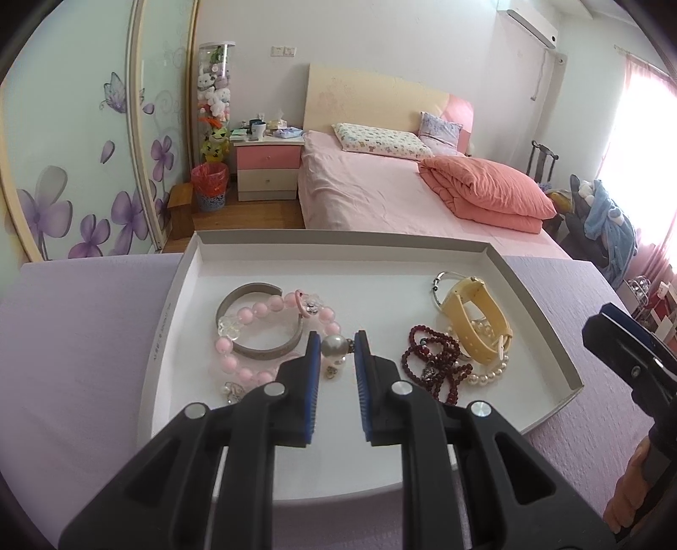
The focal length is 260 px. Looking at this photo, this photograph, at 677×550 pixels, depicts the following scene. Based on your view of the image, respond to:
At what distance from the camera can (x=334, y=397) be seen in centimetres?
15.7

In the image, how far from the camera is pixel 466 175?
101.8 centimetres

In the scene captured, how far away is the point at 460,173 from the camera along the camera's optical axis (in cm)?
105.3

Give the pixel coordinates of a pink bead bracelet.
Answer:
(271, 303)

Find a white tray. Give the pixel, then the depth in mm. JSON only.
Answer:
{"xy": [526, 299], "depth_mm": 220}

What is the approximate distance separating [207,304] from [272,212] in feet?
5.186

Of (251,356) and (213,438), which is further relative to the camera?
(251,356)

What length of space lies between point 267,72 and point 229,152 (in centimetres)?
66.7

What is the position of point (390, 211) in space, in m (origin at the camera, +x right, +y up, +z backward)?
(0.215, 0.257, -1.007)

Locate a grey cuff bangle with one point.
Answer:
[237,296]

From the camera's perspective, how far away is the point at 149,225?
44.52 inches

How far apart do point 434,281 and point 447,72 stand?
7.674 feet

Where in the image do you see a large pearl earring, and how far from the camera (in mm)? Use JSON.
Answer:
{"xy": [332, 347], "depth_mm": 127}

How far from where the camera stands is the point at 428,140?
176.7 centimetres

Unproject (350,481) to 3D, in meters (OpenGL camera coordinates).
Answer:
(0.008, -0.120, -0.116)

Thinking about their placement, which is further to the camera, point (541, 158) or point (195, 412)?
point (541, 158)

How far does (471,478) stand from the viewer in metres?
0.046

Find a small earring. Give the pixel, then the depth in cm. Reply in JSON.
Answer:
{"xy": [231, 389], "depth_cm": 14.4}

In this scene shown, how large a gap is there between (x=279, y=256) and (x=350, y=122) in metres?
1.907

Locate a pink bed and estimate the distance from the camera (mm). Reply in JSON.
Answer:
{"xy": [381, 195], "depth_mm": 1107}

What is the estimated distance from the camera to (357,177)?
3.997ft

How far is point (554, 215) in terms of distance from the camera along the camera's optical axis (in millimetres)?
1065

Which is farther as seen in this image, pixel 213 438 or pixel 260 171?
pixel 260 171
